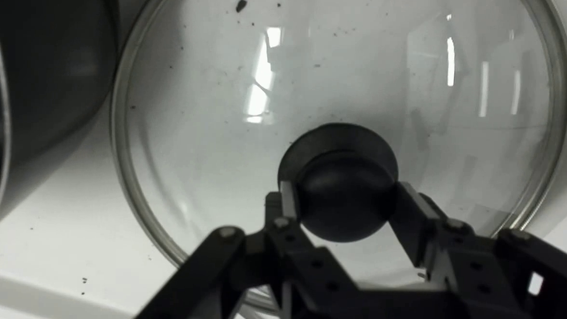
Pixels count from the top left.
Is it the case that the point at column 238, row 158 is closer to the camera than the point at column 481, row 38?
no
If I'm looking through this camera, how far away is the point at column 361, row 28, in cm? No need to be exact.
19cm
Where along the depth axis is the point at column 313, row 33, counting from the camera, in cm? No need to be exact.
19cm
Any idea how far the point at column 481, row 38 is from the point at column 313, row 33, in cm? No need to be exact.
9cm
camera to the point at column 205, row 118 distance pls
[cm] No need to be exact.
22cm
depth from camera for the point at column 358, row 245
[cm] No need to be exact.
26cm
